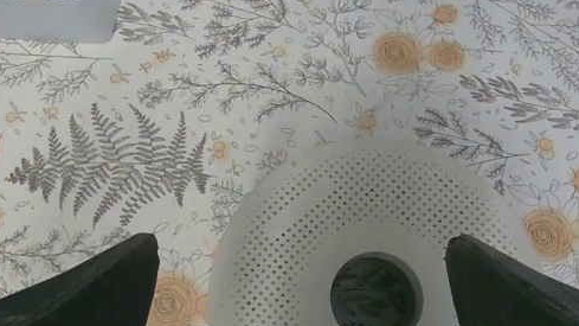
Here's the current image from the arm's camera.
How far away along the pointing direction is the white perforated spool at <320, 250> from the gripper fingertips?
The white perforated spool at <320, 250> is 9cm ahead.
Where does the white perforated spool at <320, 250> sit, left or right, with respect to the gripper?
From what I can see, right.
